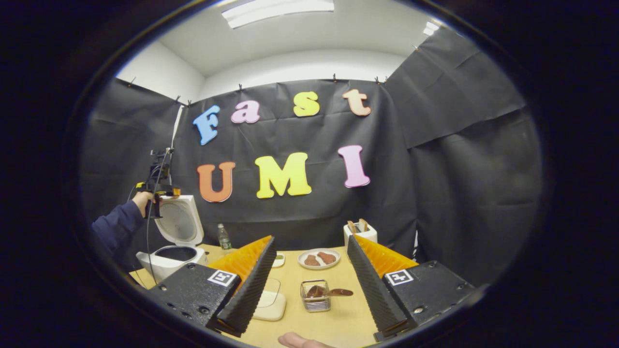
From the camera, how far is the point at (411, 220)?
~0.909 meters

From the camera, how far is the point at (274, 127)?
~1.035 meters

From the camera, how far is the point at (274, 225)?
~0.926 meters

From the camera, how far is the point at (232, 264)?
~0.088 meters

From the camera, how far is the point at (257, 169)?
~0.990 meters

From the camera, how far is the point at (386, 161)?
~0.982 meters

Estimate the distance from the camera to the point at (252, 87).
~1.067 meters

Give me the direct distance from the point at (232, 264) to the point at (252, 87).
~1.450 meters

